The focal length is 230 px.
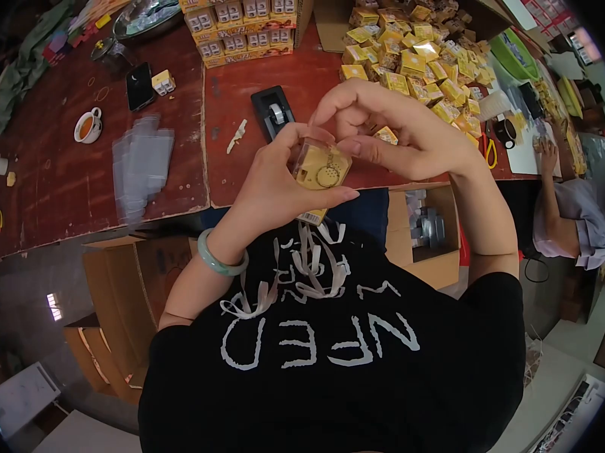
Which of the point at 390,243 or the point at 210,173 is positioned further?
the point at 390,243

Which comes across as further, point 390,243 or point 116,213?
point 390,243

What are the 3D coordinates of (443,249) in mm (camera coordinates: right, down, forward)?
(703, 111, 997)

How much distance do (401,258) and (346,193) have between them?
0.65 m

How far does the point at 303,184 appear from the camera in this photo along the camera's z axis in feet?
0.79

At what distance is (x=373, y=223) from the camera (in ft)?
1.72

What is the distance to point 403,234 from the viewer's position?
78.3cm

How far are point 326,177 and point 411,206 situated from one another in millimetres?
903

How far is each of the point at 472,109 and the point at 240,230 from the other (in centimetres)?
60.5

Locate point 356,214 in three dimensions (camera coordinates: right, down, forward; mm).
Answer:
(120, -28, 509)

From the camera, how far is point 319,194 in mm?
226

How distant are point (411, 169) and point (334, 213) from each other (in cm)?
36.6

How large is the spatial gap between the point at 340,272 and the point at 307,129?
0.17 m

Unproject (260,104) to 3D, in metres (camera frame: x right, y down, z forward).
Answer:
(-0.072, -0.218, 0.366)

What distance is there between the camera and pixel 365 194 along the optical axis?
0.52 meters

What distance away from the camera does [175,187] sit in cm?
40.9

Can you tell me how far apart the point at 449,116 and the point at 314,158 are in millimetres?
354

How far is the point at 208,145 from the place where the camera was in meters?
0.42

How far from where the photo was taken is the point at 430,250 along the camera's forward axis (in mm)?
1042

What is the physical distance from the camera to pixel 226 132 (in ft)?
1.38
